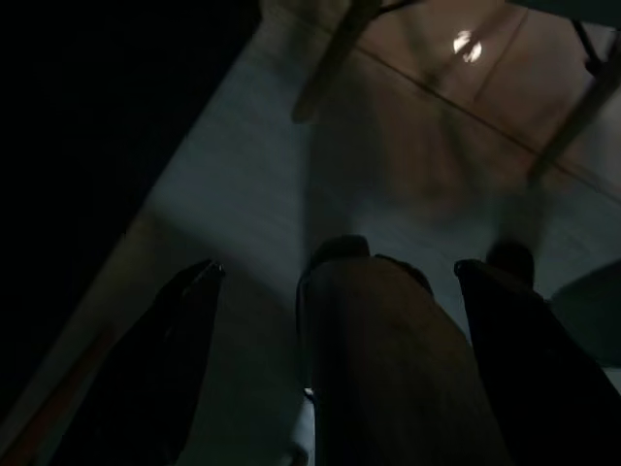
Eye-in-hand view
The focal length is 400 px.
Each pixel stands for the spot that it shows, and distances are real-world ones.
the point at <286, 270> / the point at <373, 54> distance ... 13in
measured depth of the point at <279, 62> ... 23in
Euclidean the point at <307, 61>–the point at <404, 245> ... 12in
line length the point at <480, 237> to the point at <279, 62> ... 15in
the point at <373, 54> z-depth ... 22in
camera depth of the point at <307, 61> ... 23in
the point at <404, 245> camera range ... 23in
the point at <575, 185> depth ... 23in
